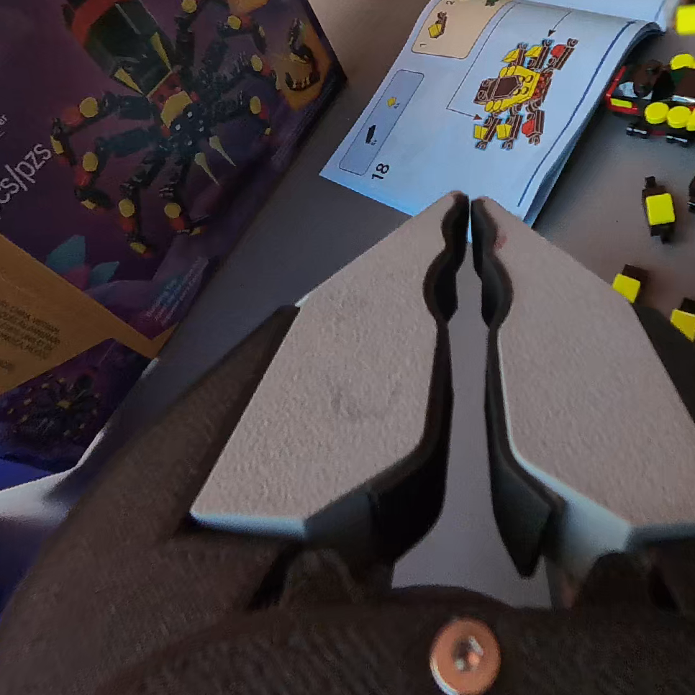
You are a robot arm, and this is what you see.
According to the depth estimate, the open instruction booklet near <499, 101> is two hundred fourteen millimetres from the camera.
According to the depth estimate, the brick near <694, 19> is one hundred eighteen millimetres from the camera.
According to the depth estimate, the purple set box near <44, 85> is one hundred eighty millimetres from the camera.
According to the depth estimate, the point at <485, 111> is two hundred sixteen millimetres from the camera.
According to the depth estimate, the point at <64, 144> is one hundred ninety-one millimetres from the camera.
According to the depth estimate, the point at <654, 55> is two hundred eight millimetres from the camera.
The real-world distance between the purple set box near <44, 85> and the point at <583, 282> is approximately one hundred sixty-six millimetres.
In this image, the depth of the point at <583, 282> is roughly ninety-four millimetres.
